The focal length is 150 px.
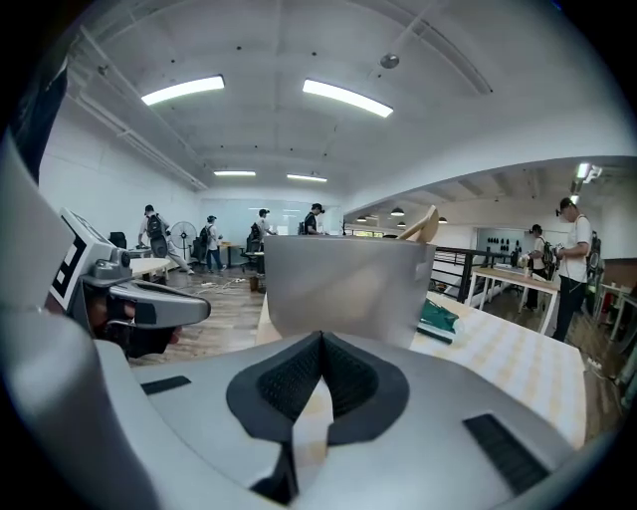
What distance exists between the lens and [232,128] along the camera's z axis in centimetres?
322.9

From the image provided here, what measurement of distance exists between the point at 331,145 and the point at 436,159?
3149 millimetres

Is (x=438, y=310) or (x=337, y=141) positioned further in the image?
(x=337, y=141)

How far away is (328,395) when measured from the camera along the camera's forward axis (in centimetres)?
20.0

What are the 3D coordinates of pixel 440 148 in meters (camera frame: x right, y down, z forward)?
(2.487, -2.235, 2.205)

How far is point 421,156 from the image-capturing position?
8.846ft

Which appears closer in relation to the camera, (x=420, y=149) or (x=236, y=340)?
(x=236, y=340)

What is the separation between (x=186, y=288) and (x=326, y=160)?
5906mm

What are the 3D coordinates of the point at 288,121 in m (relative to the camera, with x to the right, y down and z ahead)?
(-0.859, -3.666, 3.195)

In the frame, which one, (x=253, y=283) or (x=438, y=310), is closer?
(x=438, y=310)

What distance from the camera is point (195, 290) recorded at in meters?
2.675

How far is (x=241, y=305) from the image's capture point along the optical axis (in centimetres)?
233.5

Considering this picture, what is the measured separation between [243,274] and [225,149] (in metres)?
4.399

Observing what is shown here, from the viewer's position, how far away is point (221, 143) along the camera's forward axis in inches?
148.51

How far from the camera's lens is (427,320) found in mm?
376

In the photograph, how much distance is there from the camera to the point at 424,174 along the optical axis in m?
2.758

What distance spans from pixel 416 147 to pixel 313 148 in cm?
320.7

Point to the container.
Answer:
(337, 283)
